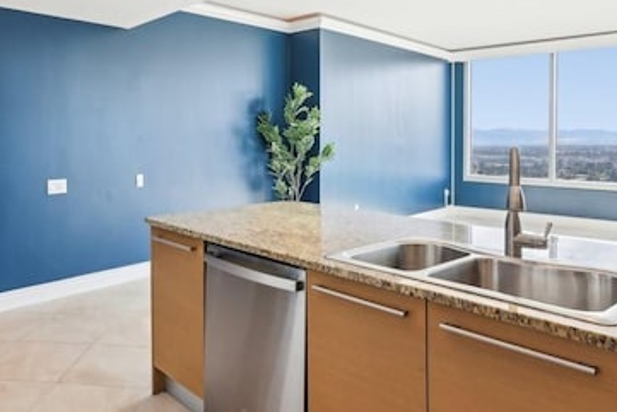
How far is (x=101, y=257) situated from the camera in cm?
419

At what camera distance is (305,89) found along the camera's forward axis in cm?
537

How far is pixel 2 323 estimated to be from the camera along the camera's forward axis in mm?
3329

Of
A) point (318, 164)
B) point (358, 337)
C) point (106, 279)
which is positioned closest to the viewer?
point (358, 337)

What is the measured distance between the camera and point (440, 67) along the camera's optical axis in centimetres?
811

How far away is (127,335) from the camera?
3271 mm

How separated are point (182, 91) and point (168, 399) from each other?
116 inches

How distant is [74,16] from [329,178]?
10.7ft

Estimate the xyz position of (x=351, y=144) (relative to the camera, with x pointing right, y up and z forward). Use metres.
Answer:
(0.48, 0.77, 6.20)

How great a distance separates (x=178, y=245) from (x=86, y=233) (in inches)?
84.4

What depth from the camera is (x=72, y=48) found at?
3.74m

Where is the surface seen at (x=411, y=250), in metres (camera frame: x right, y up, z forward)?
(0.37, -0.16, 2.03)

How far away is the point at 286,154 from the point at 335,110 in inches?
36.5

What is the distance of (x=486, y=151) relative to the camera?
333 inches

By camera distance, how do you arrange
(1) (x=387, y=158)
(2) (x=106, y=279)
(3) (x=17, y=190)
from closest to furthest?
(3) (x=17, y=190)
(2) (x=106, y=279)
(1) (x=387, y=158)

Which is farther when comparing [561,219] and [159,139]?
[561,219]

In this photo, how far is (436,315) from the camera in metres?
1.49

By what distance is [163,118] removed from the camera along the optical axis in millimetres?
4476

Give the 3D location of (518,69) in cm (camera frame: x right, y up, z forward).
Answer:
(313, 213, 799)

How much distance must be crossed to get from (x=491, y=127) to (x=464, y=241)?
22.5 feet

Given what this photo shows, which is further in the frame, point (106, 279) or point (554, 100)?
point (554, 100)

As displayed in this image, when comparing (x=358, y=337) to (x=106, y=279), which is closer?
(x=358, y=337)

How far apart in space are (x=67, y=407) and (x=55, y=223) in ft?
6.11
